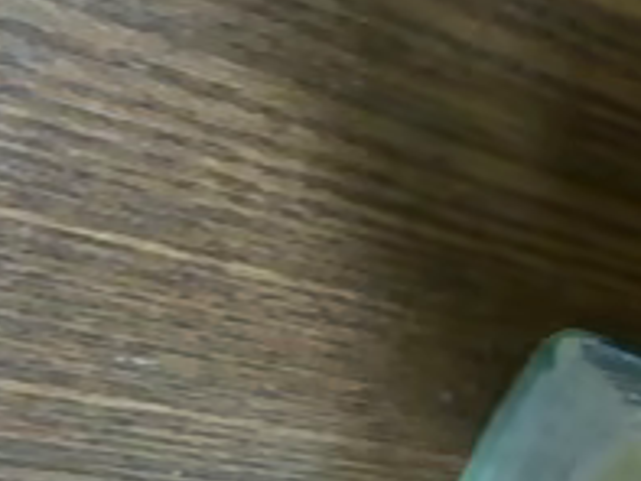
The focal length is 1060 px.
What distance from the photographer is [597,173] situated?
0.321 ft

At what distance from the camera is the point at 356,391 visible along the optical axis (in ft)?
0.34

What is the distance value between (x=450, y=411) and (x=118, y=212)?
0.04 metres

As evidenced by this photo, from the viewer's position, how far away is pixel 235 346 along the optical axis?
3.89 inches

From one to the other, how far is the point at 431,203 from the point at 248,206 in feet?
0.05

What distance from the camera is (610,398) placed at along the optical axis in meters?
0.09

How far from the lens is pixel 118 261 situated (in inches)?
3.69

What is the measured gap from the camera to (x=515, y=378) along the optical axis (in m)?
0.11

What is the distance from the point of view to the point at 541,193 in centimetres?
9.8

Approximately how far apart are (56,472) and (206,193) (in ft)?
0.10

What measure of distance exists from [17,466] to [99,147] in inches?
1.19

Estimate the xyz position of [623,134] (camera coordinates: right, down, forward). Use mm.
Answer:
(28, -10, 97)

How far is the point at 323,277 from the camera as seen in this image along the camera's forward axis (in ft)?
0.32

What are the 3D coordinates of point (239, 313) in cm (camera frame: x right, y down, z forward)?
(-0.7, 0.6, 9.8)

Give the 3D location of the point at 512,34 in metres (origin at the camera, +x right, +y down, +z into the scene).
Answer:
(0.017, -0.018, 0.091)

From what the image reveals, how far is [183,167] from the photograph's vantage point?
91mm
